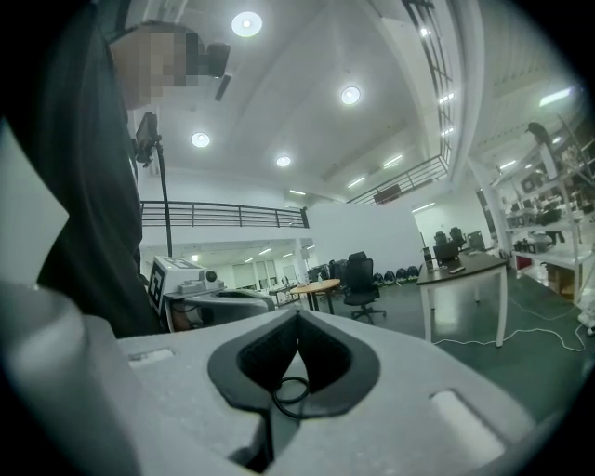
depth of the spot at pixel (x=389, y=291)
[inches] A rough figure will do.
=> 126 in
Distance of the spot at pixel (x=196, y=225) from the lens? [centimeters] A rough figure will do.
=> 373 cm
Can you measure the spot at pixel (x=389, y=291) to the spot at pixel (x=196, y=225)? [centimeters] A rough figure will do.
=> 582 cm
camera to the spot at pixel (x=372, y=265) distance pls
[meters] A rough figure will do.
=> 2.33 m
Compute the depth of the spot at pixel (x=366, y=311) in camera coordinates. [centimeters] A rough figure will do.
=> 210 cm
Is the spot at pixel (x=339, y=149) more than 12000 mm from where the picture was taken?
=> No
